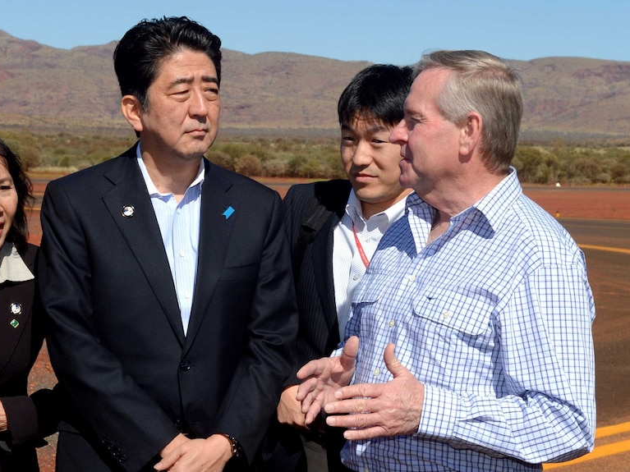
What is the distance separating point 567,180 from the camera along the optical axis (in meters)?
33.6

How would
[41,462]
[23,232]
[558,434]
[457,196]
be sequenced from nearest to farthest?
[558,434]
[457,196]
[23,232]
[41,462]

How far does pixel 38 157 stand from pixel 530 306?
36444mm

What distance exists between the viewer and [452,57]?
2.53m

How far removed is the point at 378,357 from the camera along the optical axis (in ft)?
8.34

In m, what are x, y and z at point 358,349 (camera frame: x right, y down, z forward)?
(0.15, 0.39, 2.71)

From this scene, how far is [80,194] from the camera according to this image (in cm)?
281

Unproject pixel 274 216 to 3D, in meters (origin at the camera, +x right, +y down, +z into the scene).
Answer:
(-0.16, -0.08, 3.05)

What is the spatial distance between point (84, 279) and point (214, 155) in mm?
34318

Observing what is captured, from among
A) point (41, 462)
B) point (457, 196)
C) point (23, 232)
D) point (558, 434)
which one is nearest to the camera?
point (558, 434)

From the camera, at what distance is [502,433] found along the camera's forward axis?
2.18 meters

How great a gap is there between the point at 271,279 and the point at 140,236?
517 mm

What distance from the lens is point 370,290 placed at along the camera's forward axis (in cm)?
268

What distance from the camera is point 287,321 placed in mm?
3011

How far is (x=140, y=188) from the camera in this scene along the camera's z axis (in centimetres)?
287

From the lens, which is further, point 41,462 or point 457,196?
point 41,462

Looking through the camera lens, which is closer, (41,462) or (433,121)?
(433,121)

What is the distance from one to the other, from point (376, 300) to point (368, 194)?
29.2 inches

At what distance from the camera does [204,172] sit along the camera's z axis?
3042mm

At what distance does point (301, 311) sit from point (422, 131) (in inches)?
43.3

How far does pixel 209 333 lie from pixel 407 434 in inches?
34.0

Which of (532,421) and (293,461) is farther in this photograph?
(293,461)

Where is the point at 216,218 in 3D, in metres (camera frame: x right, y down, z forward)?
(-0.37, -0.06, 2.93)
